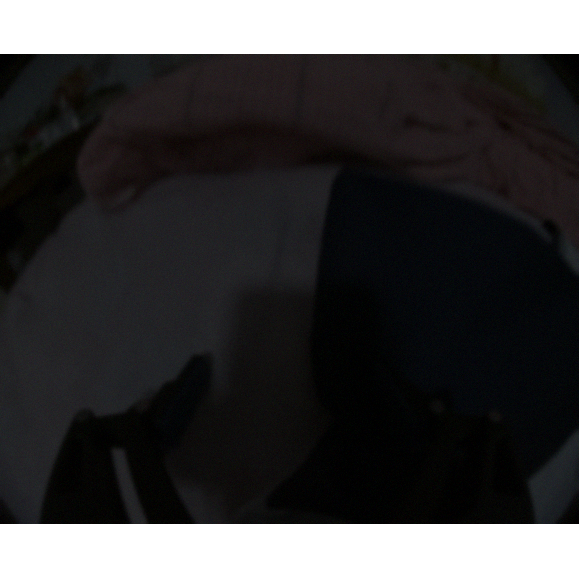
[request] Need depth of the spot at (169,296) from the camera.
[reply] I'd estimate 0.145 meters.
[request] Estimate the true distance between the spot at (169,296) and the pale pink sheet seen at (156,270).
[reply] It comes to 0.036 meters.
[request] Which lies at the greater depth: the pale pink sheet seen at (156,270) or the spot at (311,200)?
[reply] Probably the spot at (311,200).
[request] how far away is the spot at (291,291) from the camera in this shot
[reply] It's roughly 0.141 meters from the lens.
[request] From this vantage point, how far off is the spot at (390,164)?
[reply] The spot at (390,164) sits about 0.252 meters away.
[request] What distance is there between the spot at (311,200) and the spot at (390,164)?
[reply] Roughly 0.142 meters in a straight line.
